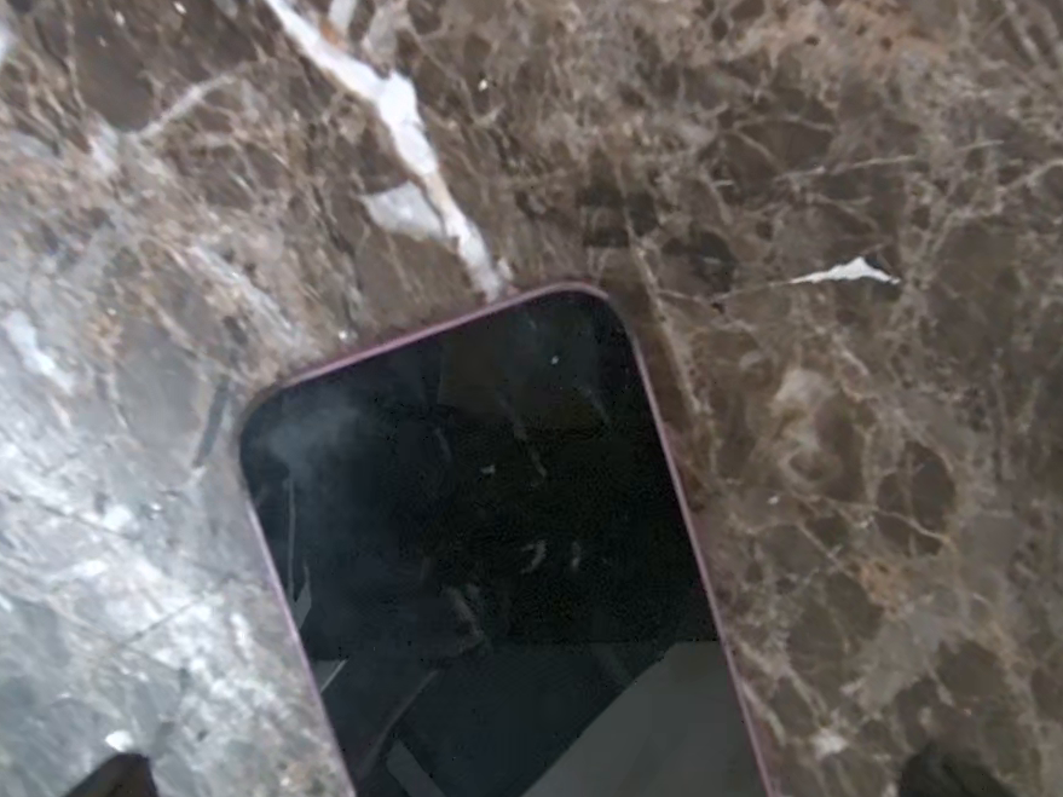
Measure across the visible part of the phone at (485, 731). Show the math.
True size ≈ 7.3 cm
Edges: (349, 772), (727, 659)
Apparent size = √((727 − 349)² + (772 − 659)²) = 395 px
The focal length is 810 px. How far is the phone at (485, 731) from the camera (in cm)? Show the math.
Depth = focal length × true size / apparent size = 810 × 7.3 / 395 = 15.0 cm
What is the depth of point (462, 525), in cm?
14.6
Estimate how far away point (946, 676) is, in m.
0.150
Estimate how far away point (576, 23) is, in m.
0.135
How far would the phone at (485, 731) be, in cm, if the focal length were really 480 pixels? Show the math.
Depth = focal length × true size / apparent size = 480 × 7.3 / 395 = 8.9 cm
